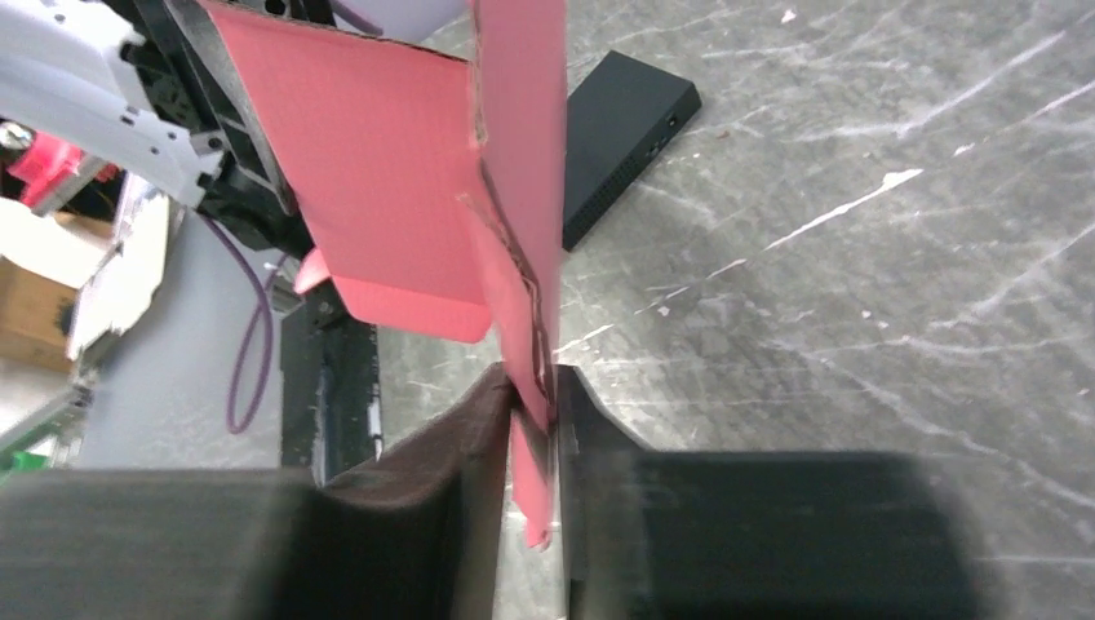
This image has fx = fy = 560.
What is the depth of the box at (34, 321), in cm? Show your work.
Actual span ≈ 36.7 cm
Edges: (31, 364), (38, 275)
Apparent span = √((38 - 31)² + (364 - 275)²) = 89 px
Depth = focal length · actual span / apparent span = 560 · 36.7 / 89 = 230.9 cm
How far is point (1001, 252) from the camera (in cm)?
29.8
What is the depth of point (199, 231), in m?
0.803
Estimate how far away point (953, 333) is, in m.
0.294
